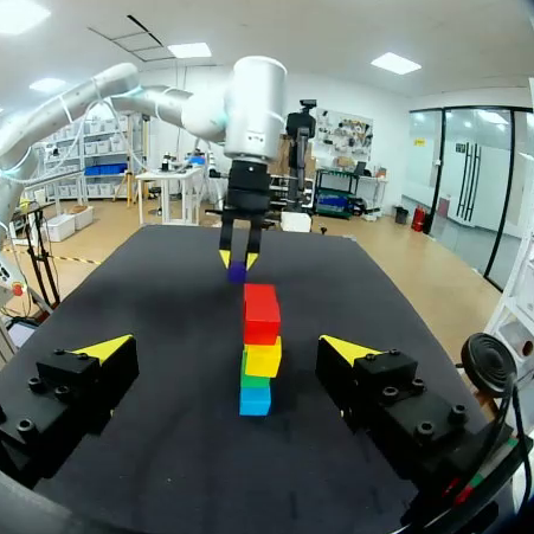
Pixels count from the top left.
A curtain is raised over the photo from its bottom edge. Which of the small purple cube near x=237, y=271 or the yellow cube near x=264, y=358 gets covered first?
The yellow cube
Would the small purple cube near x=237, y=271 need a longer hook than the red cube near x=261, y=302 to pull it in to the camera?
Yes
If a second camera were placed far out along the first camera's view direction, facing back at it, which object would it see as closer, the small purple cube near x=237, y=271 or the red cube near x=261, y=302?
The small purple cube
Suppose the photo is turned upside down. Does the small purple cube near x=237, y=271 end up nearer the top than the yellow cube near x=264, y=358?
No
